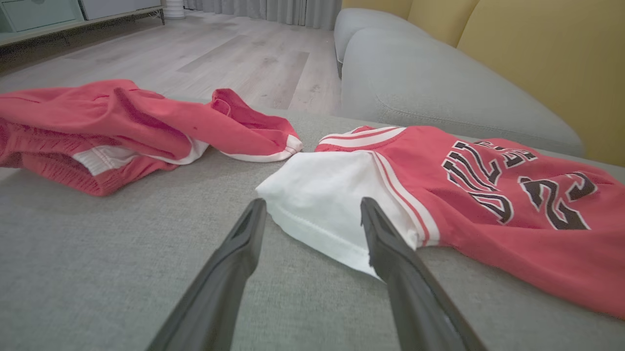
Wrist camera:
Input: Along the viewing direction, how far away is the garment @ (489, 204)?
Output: Somewhere near 0.193m.
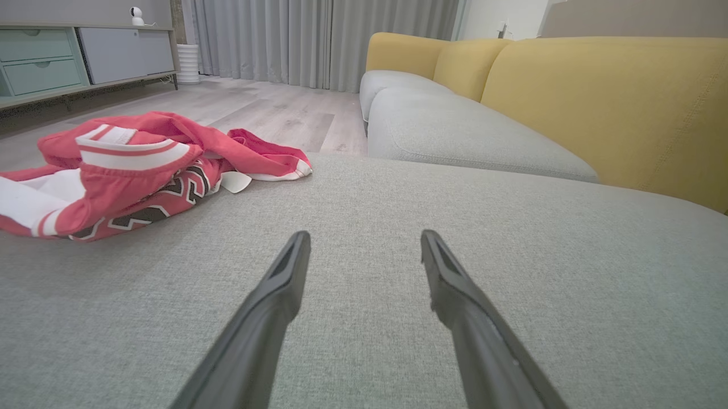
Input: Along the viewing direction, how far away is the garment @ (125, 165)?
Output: Somewhere near 0.189m.
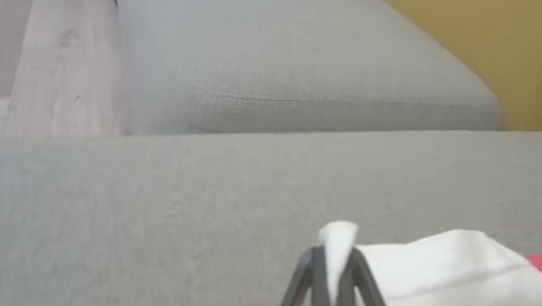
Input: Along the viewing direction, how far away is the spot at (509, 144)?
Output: Somewhere near 0.472m.
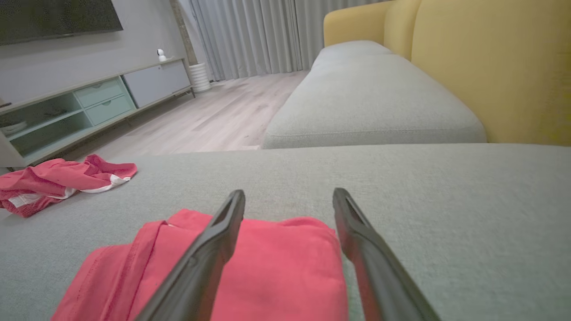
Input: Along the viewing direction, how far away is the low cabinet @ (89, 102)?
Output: Somewhere near 1.727m.
